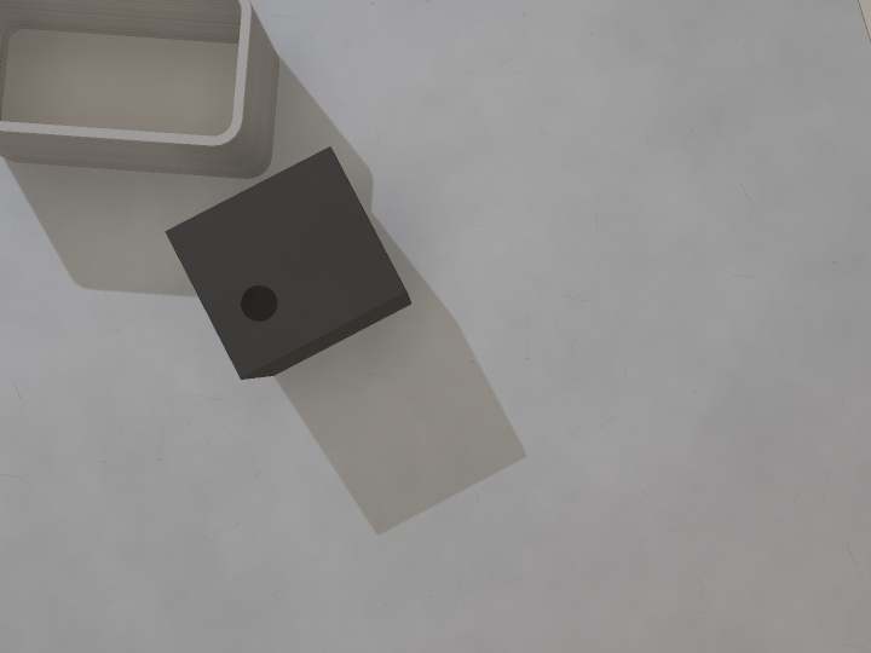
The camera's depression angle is 88°.
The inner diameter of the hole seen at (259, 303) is 1.5 centimeters.
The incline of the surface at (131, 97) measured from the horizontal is 0°.
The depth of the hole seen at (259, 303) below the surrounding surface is 1.8 centimeters.
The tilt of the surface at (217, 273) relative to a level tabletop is 0°.
